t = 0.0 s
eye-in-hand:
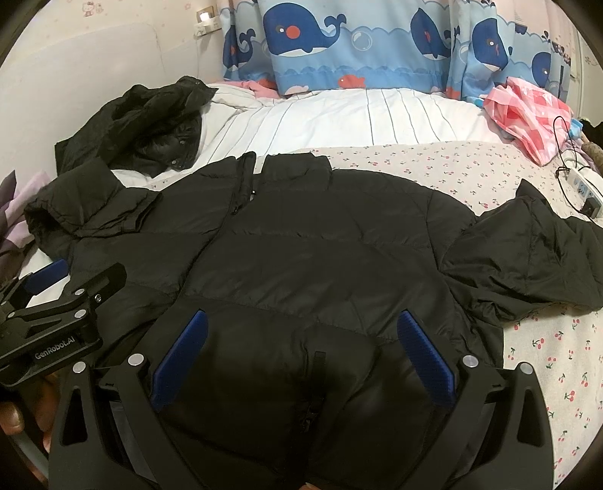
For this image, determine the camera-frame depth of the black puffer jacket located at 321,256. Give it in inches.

Around 8.8 in.

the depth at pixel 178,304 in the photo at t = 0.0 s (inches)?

Around 7.2 in.

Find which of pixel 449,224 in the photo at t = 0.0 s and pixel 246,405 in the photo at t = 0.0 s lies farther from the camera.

Pixel 449,224 in the photo at t = 0.0 s.

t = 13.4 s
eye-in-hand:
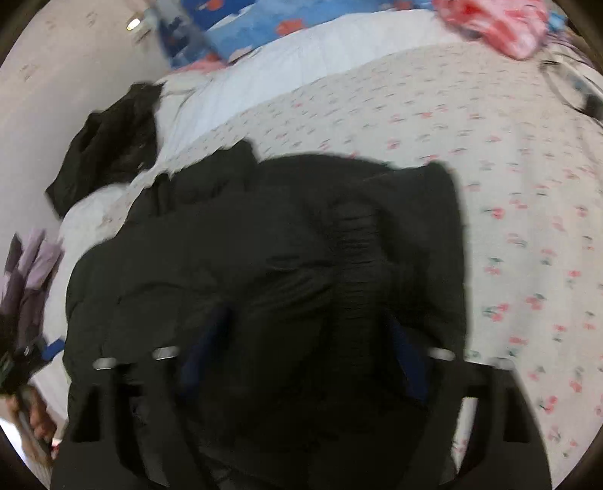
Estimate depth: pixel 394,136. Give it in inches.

Around 9.1 in.

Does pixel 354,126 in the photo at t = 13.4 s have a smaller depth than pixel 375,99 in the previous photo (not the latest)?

Yep.

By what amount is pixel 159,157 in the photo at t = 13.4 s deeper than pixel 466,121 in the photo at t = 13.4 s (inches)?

Around 13.8 in.

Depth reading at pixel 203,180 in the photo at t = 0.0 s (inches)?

Around 14.6 in.

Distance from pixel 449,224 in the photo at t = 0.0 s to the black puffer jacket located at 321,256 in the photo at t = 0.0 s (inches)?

Around 6.1 in.

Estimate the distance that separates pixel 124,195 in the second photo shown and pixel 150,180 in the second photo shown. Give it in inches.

Around 4.1 in.

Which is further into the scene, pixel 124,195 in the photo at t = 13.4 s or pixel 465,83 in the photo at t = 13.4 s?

Pixel 124,195 in the photo at t = 13.4 s.

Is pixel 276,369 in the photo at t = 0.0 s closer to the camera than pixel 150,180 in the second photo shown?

Yep.

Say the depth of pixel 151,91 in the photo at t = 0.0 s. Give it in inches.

Around 18.6 in.

